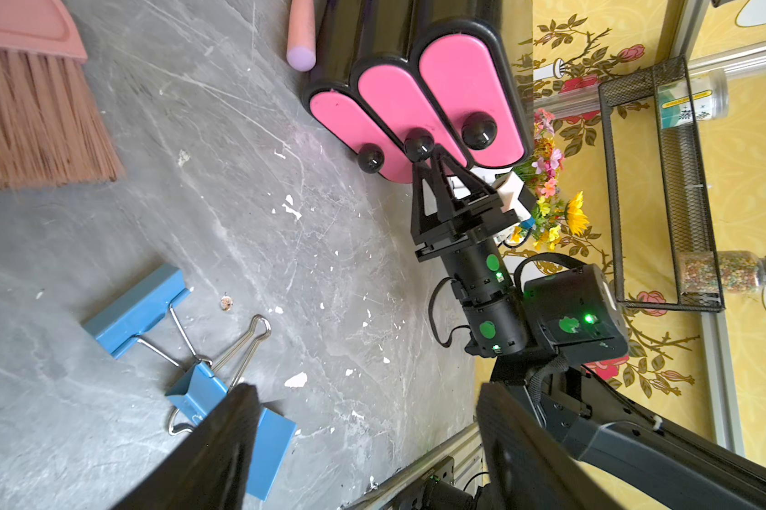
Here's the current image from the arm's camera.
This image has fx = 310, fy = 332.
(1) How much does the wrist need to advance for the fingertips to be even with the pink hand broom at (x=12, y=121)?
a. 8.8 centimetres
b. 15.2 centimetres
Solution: a.
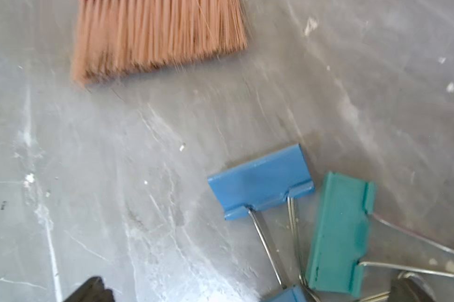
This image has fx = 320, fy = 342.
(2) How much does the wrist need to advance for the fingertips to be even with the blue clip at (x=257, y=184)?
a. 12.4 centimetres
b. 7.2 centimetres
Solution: b.
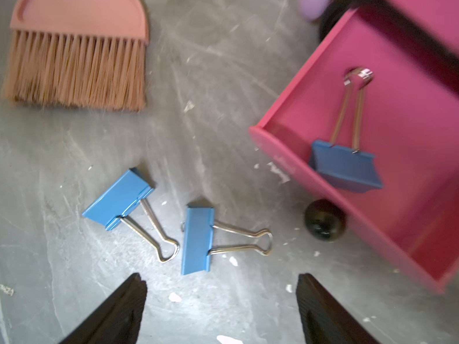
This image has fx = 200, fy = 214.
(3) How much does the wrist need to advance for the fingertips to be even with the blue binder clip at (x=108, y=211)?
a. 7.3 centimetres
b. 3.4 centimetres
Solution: a.
